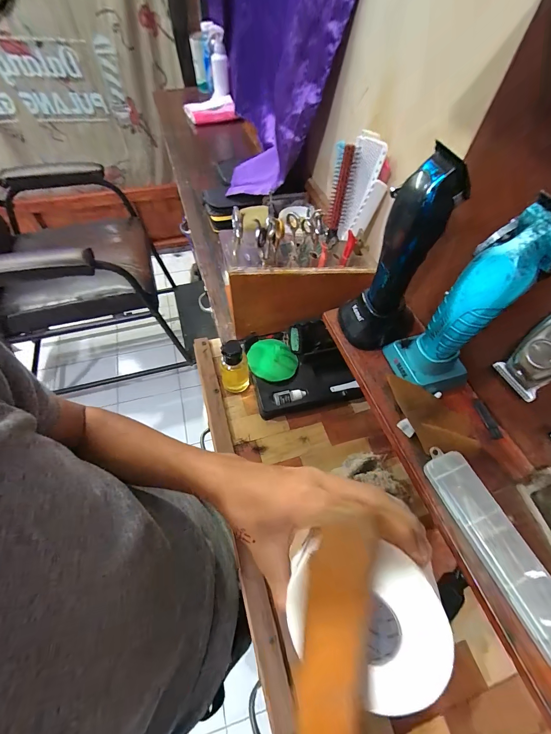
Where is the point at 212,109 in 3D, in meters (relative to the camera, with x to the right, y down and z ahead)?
(-0.212, -0.865, 1.015)

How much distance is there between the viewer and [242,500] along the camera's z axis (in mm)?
231

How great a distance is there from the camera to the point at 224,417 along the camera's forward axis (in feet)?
1.394

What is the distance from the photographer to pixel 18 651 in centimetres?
14.5

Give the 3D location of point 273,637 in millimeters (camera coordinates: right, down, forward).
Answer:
(-2, 273, 305)

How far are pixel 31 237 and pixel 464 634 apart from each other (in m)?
1.665

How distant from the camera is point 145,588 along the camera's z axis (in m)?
0.234

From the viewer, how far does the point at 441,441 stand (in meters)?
0.301

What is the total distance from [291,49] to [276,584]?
66.6 cm

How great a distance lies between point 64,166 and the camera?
110.3 centimetres

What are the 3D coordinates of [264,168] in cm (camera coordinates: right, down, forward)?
(-2.3, -41.9, 63.8)

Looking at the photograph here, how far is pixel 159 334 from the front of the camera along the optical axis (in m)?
1.704

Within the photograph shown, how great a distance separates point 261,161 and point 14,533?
2.336 ft

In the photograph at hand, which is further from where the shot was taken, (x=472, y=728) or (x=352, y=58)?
(x=352, y=58)

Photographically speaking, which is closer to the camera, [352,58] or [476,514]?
[476,514]

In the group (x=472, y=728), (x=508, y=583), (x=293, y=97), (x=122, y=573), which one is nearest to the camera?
(x=122, y=573)

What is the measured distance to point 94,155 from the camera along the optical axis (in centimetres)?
173.1

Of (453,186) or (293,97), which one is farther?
(293,97)

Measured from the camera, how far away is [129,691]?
204 mm

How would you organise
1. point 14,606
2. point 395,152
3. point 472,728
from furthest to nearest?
point 395,152 > point 472,728 > point 14,606

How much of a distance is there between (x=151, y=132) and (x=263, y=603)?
242.8cm

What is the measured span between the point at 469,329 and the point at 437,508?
0.167 m

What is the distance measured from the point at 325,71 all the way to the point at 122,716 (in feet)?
2.397
